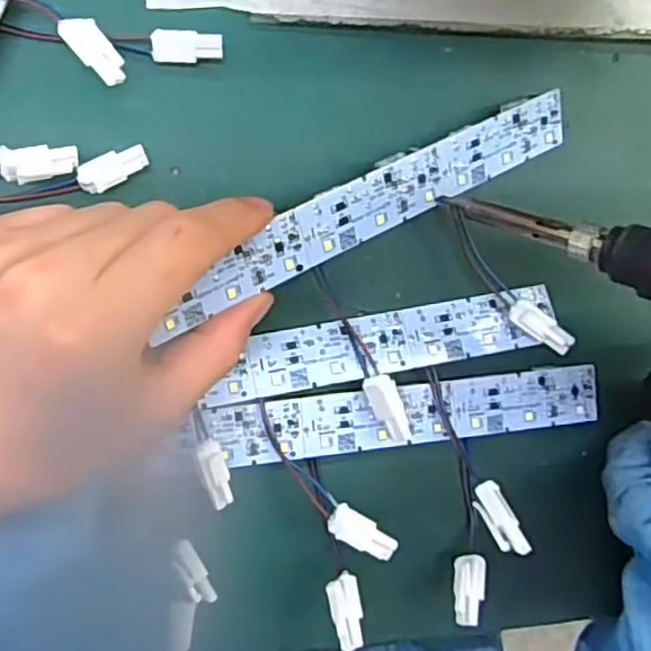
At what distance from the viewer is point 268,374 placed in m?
0.271

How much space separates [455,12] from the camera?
281 millimetres

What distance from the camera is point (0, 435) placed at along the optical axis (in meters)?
0.196

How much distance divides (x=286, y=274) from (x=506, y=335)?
3.96 inches

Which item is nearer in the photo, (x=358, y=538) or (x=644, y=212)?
(x=358, y=538)

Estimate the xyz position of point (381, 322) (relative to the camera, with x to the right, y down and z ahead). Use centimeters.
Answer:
(2.2, -0.2, 28.5)

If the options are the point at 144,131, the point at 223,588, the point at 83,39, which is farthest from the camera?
the point at 223,588

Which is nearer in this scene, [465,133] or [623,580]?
[465,133]

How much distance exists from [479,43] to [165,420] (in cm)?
19.9

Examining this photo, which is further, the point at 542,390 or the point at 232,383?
the point at 542,390

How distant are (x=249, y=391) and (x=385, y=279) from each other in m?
0.075

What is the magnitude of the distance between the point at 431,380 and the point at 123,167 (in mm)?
149

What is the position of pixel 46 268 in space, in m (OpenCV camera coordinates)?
(-0.077, -0.016, 0.186)

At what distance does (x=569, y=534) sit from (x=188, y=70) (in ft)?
0.850

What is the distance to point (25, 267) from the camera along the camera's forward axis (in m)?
0.186

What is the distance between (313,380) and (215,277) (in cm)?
6.4

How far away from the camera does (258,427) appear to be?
27.7 centimetres

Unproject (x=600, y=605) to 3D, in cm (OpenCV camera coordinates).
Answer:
(12.0, 12.2, 32.8)

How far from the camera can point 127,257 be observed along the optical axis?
19.1 cm

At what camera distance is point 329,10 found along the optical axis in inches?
10.51

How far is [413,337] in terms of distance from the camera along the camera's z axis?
0.286 meters

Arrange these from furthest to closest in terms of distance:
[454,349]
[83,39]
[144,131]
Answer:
[454,349] → [144,131] → [83,39]

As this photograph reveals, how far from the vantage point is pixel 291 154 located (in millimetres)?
277
